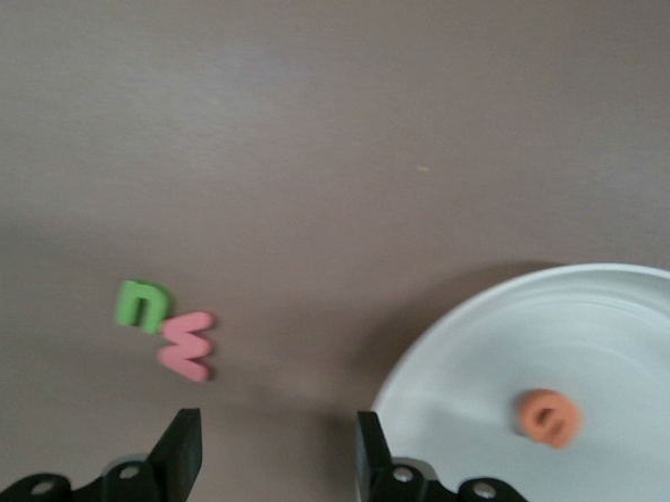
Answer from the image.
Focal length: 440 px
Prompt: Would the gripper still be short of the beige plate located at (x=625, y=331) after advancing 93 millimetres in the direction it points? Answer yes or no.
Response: no

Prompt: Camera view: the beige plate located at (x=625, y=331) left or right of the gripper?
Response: Looks like right.

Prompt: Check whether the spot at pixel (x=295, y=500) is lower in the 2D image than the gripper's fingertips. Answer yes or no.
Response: Yes.

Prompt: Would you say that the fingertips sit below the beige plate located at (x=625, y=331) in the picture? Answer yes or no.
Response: Yes.

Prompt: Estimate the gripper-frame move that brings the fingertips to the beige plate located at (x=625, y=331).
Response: Go 157 millimetres to the right, 29 millimetres up and 39 millimetres forward.

